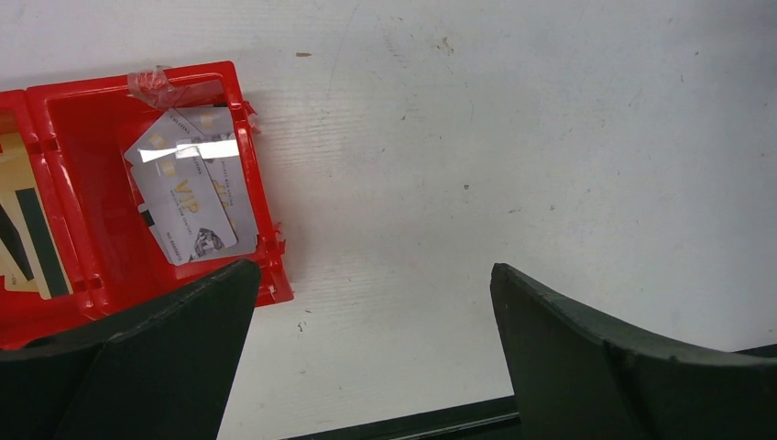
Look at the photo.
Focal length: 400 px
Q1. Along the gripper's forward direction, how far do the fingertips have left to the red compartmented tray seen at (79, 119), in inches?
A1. approx. 5.3 in

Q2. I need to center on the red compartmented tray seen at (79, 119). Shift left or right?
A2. left

